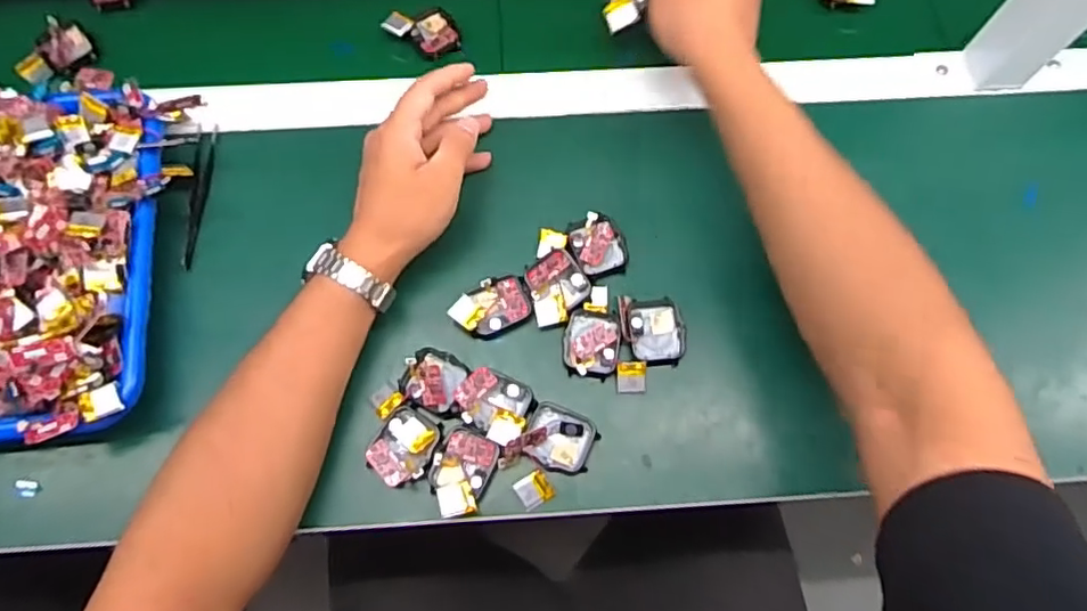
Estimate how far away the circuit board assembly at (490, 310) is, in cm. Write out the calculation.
Edges: (456, 324), (526, 286)
True span parallel to the image plane ≈ 5.6 cm
Span in the image = sqrt((526 - 456)^2 + (324 - 286)^2) = 80 px
Focal length ≈ 660 px
Depth = focal length * true span / span in the image = 660 * 5.6 / 80 = 46.2 cm
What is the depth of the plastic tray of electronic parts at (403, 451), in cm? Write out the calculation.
Edges: (429, 417), (384, 483)
True span parallel to the image plane ≈ 5.2 cm
Span in the image = sqrt((429 - 384)^2 + (483 - 417)^2) = 80 px
Depth = focal length * true span / span in the image = 660 * 5.2 / 80 = 42.9 cm
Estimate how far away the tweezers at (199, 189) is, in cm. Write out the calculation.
Edges: (208, 132), (189, 269)
True span parallel to the image plane ≈ 10.3 cm
Span in the image = sqrt((208 - 189)^2 + (269 - 132)^2) = 138 px
Depth = focal length * true span / span in the image = 660 * 10.3 / 138 = 49.3 cm
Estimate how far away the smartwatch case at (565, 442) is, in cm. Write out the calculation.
Edges: (527, 426), (591, 449)
True span parallel to the image plane ≈ 4.5 cm
Span in the image = sqrt((591 - 527)^2 + (449 - 426)^2) = 68 px
Depth = focal length * true span / span in the image = 660 * 4.5 / 68 = 43.7 cm
